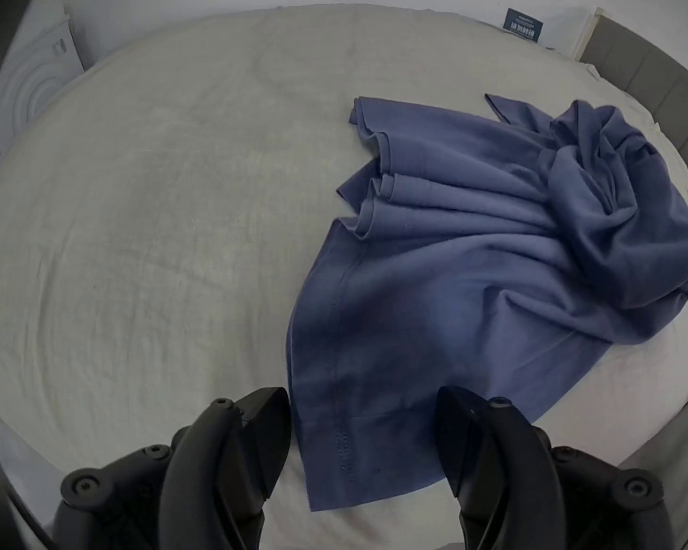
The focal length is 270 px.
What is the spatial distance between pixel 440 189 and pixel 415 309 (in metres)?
0.080

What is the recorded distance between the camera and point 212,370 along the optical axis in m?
0.112

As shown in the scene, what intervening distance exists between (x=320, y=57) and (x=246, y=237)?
267 mm

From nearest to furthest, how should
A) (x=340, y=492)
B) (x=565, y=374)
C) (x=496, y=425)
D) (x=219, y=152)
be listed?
(x=496, y=425) → (x=340, y=492) → (x=565, y=374) → (x=219, y=152)

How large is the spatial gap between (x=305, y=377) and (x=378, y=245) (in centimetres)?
8.3

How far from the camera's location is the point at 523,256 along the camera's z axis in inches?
5.94

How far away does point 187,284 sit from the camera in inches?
5.08

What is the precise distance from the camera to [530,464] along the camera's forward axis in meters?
0.045

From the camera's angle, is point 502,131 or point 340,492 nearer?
point 340,492

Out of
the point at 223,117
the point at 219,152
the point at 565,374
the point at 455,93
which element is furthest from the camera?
the point at 455,93

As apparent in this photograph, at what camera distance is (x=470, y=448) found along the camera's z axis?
7.2 cm

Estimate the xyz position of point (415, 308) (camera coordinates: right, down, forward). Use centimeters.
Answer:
(3.7, 1.8, 13.5)

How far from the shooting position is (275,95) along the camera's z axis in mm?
207

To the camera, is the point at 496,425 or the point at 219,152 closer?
the point at 496,425

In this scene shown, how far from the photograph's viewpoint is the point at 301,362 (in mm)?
121

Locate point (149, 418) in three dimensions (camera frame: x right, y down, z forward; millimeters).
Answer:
(-100, 72, 99)

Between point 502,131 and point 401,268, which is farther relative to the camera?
point 502,131

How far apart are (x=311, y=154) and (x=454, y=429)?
7.04 inches

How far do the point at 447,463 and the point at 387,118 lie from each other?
220mm

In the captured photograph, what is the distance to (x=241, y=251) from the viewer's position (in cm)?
13.8

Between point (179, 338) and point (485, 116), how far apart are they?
307 millimetres

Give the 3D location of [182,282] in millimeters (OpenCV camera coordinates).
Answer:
(-88, 4, 129)

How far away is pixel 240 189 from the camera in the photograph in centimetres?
15.6
